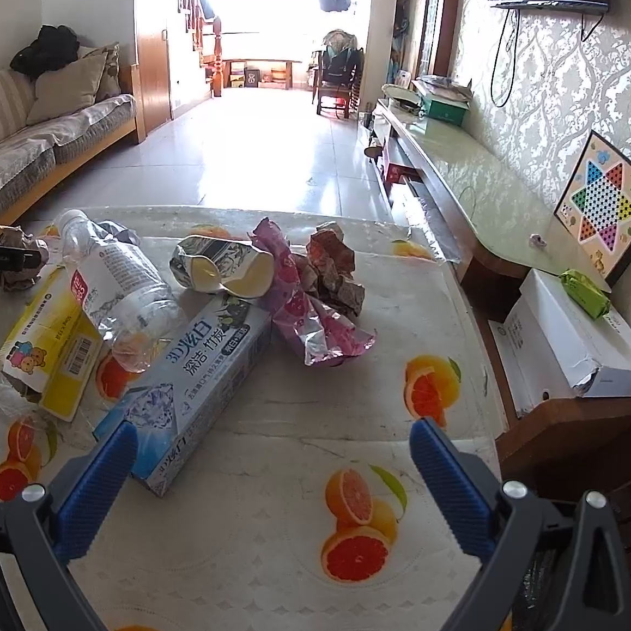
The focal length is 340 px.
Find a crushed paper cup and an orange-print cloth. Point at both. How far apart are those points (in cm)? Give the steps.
Crushed paper cup: pixel (208, 265), depth ≈ 24.3 cm
Orange-print cloth: pixel (263, 575), depth ≈ 15.1 cm
Gap in the image plane ≈ 19.1 cm
Depth gap = 24.3 - 15.1 = 9.2 cm
Straight-line distance = √(gap in the image plane² + depth gap²) = √(19.1² + 9.2²) = 21.2 cm
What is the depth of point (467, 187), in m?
0.66
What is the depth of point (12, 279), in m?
0.28
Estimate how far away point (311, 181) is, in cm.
149.6
